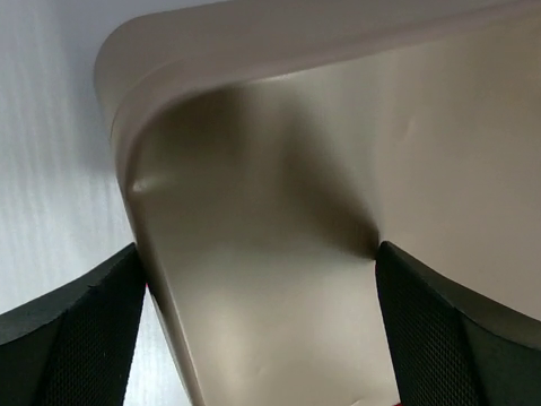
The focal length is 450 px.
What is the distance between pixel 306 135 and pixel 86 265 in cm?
11.3

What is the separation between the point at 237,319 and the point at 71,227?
0.076m

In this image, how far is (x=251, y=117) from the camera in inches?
4.01

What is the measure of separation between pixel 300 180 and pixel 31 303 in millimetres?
69

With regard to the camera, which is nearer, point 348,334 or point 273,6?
point 273,6

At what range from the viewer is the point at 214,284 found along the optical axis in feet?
0.405

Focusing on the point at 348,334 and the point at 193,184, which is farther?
the point at 348,334

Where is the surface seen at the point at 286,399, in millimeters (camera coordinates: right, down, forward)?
(6, 73, 165)

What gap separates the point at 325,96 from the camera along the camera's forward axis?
0.350ft

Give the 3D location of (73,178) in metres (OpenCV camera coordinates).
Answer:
(-0.069, -0.009, 0.155)

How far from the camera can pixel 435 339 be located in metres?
0.096

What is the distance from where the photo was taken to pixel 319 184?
0.120m

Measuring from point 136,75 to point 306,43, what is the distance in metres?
0.042

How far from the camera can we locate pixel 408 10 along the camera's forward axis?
4.83 inches

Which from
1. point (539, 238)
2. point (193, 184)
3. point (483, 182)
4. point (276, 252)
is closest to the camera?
point (193, 184)

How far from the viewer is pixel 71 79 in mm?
138

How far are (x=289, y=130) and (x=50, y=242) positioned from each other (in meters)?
0.109

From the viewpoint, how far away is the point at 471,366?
0.262 ft

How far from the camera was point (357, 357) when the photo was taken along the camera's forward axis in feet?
0.558

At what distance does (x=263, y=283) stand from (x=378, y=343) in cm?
6.7

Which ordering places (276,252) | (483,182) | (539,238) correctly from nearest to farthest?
(276,252)
(483,182)
(539,238)

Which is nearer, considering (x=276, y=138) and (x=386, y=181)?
(x=276, y=138)

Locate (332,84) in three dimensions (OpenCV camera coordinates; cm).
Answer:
(1.5, -2.8, 10.6)
